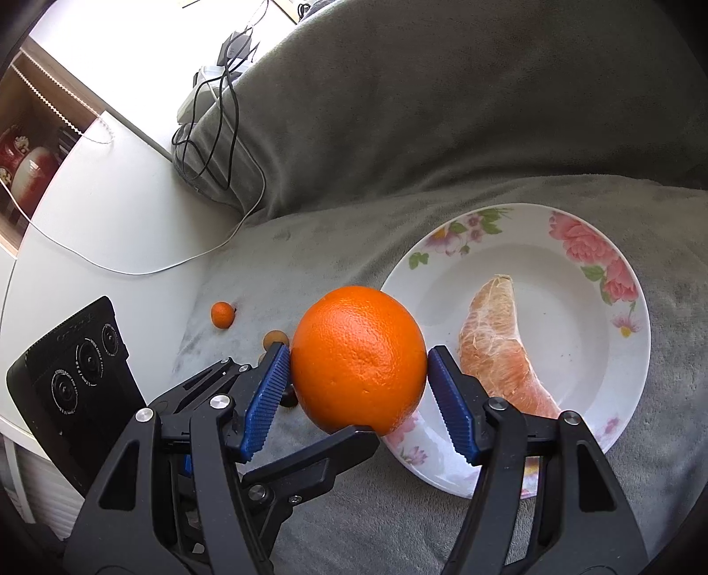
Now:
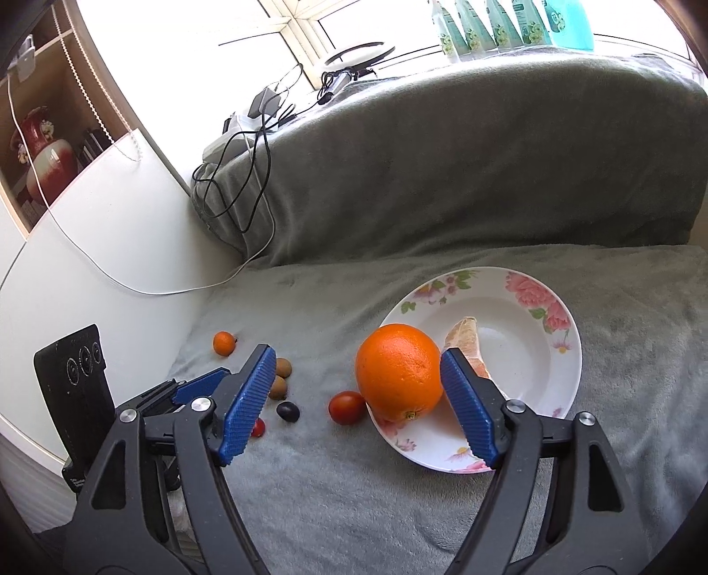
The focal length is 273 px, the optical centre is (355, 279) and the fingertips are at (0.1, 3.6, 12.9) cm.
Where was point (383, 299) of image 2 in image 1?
[389, 249]
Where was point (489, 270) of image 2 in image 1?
[525, 208]
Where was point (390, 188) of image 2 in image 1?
[384, 110]
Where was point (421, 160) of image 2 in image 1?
[419, 69]
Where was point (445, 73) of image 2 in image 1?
out of view
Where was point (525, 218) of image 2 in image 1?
[564, 140]
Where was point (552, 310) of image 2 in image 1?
[612, 270]
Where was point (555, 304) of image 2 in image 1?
[617, 262]
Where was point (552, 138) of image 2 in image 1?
[590, 35]
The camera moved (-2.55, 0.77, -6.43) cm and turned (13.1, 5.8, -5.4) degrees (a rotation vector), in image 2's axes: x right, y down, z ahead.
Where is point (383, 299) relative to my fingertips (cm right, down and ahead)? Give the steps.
Match in image 1: (389, 249)
Lens distortion: small
Corrected for the turn = (389, 249) rotated by (-13.1, -5.8, 5.4) degrees = (361, 314)
Parallax in x = 361 - 383 = -22 px
Pixels from centre = 361 - 355 = 6 px
Depth = (focal length * move right - pixels from centre * move ahead) / parallax = (273 * (-2.55) - 6 * (-6.43)) / (-22) = (-696.15 - (-38.58)) / (-22) = -657.57 / (-22) = 29.9 cm
Right of the camera = (x - centre x) * depth / focal length = (383 - 355) * 29.9 / 273 = 3.1 cm
Down from the camera = (y - centre y) * depth / focal length = (299 - 279) * 29.9 / 273 = 2.2 cm
From the fingertips = (right, down, depth) - fingertips = (3.1, 2.2, 29.9) - (0.1, 3.6, 12.9) = (3.0, -1.4, 17.0) cm
Between the fingers? no
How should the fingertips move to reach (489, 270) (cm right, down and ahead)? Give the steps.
Match in image 1: (525, 208)
Lens distortion: too large to triangulate
Depth: about 22.8 cm
Right of the camera: about 12.2 cm
Down from the camera: about -0.8 cm
From the fingertips = (right, down, depth) - fingertips = (12.2, -0.8, 22.8) - (0.1, 3.6, 12.9) = (12.1, -4.4, 9.9) cm
Between the fingers? no
